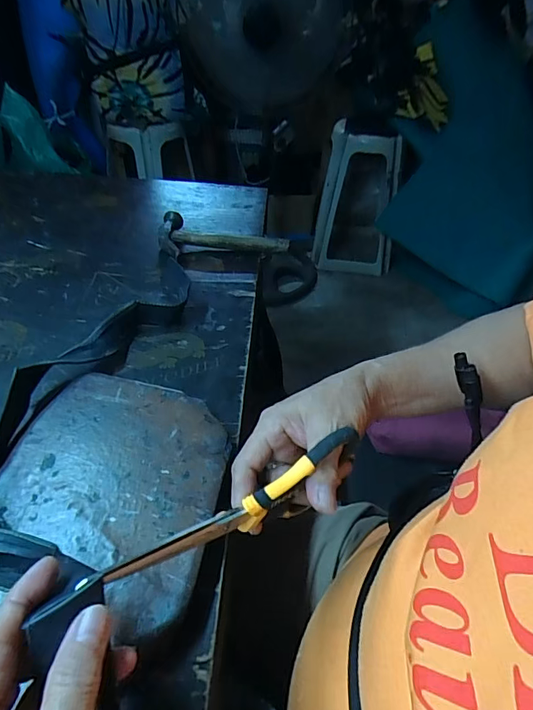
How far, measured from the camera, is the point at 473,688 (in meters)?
0.173

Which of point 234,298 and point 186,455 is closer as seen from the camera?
point 186,455

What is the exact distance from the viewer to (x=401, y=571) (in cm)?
26.0

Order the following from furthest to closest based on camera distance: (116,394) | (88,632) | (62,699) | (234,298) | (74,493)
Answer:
(234,298) → (116,394) → (74,493) → (88,632) → (62,699)

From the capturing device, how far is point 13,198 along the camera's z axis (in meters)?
0.731

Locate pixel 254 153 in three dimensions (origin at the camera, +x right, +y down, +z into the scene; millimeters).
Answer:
(-63, -1074, 2310)

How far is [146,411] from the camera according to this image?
1.270 ft

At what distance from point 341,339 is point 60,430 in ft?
4.431

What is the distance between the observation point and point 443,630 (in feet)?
0.643

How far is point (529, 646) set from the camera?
0.166 meters

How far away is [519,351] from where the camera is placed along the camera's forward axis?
0.355 metres

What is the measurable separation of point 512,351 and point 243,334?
0.267 metres

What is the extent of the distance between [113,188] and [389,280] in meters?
1.323

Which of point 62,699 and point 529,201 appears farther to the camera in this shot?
point 529,201

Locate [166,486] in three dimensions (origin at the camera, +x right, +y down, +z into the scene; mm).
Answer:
(-77, 101, 334)

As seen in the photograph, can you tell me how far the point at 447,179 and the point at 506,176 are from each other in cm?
23.0

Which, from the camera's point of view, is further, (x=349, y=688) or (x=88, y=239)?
(x=88, y=239)

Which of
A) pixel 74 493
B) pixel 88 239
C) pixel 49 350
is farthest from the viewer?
pixel 88 239

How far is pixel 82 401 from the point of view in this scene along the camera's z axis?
39.4 cm

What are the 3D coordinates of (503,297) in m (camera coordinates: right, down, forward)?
(0.911, -0.221, 1.670)

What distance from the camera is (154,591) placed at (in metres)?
0.279

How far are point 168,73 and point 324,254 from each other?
0.952 metres

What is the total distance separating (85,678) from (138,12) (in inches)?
89.13
